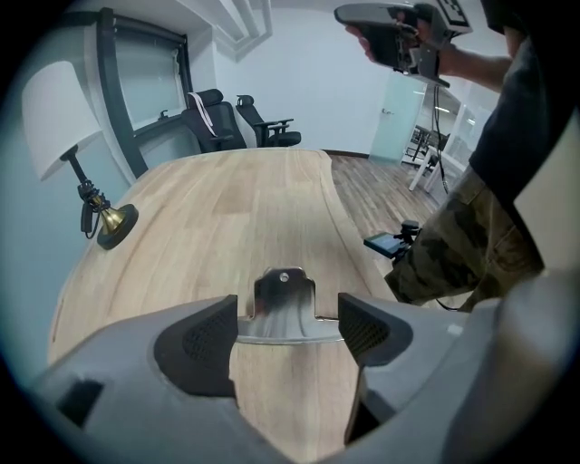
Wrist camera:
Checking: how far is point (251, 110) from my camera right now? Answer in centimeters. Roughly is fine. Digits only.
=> 143
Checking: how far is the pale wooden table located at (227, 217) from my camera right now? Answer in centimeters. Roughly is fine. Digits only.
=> 23
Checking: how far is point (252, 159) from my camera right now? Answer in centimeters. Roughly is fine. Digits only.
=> 40
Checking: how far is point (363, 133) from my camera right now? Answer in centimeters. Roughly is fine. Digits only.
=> 202
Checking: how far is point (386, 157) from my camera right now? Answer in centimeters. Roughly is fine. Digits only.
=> 231
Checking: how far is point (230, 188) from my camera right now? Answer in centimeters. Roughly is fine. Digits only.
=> 29
